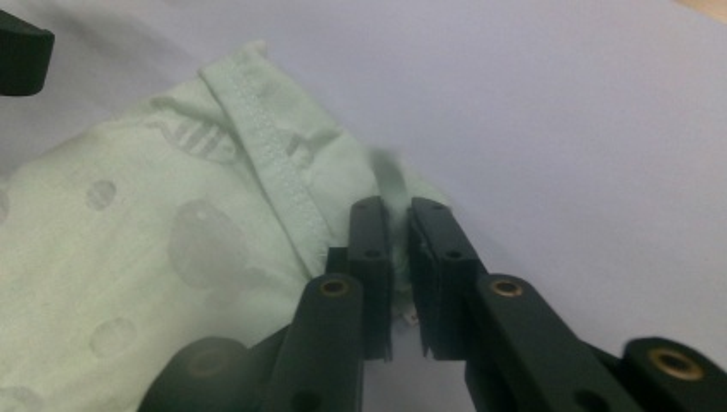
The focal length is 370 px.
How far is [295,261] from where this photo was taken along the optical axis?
0.088 m

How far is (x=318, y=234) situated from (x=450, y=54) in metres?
0.136

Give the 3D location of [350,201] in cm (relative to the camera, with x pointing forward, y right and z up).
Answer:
(9.6, -0.3, 0.1)

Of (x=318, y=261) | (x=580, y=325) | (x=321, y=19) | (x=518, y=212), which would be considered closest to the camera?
(x=318, y=261)

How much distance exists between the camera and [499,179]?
5.55 inches

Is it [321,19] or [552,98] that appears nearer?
[552,98]

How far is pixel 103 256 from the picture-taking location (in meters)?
0.081

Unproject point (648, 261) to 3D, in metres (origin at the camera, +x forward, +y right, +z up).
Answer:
(0.127, 0.098, -0.019)

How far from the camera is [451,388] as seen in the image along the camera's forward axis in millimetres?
101

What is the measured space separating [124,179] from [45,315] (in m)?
0.032

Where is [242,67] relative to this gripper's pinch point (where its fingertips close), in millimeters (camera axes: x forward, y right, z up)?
(1, -46, 49)

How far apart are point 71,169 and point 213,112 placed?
0.036 meters

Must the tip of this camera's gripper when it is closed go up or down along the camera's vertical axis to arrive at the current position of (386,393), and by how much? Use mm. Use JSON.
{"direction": "down", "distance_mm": 44}

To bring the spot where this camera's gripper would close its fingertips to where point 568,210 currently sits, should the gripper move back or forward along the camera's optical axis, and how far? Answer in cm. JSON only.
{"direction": "forward", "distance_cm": 2.3}

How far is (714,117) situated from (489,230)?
13.7cm

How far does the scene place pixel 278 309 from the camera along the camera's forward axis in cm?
8.2

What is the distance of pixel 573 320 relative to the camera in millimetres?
114

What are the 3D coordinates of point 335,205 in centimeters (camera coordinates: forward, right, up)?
(9.5, -0.7, 0.0)

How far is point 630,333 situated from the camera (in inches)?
4.42

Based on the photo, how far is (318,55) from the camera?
0.178m

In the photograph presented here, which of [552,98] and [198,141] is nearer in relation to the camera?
[198,141]

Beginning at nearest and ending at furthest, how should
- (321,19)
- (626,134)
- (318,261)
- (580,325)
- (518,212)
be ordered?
(318,261)
(580,325)
(518,212)
(626,134)
(321,19)

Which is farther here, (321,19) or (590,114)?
(321,19)

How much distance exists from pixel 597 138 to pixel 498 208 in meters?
0.066

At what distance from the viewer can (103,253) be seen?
0.268 feet

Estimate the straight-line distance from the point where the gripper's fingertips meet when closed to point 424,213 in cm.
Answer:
2.4

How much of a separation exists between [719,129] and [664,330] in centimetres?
11.4
